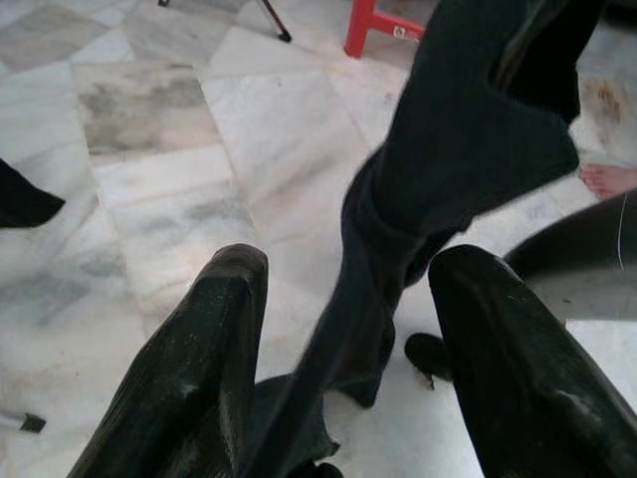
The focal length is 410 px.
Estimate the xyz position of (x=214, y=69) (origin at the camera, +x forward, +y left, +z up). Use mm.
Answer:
(1078, 287, 455)

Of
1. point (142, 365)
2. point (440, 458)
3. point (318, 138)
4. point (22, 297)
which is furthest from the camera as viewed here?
point (318, 138)

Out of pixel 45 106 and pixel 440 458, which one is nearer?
pixel 440 458

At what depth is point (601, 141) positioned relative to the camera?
0.997 m

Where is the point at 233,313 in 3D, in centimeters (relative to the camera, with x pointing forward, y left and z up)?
(6.6, 1.4, -1.2)

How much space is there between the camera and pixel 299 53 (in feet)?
3.660

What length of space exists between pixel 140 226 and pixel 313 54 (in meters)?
0.659

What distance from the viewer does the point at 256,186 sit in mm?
915

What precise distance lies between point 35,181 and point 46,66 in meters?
0.380

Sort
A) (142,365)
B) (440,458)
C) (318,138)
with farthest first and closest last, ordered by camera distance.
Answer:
(318,138)
(440,458)
(142,365)

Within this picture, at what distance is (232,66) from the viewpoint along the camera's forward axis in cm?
108.4

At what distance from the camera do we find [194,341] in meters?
0.060

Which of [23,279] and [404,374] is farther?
[23,279]

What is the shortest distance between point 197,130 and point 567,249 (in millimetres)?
878

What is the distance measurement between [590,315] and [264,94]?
91.9 cm

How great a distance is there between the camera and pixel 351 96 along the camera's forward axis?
104.8cm

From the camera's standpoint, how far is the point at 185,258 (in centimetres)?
83.3

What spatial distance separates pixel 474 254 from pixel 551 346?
0.099 feet

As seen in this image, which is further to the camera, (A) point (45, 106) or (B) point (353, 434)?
(A) point (45, 106)

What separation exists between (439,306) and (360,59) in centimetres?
114.1

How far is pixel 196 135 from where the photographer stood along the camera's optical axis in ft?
3.196

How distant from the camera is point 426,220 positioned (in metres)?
0.122

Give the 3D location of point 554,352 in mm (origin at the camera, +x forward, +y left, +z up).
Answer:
(59, -35, -17)
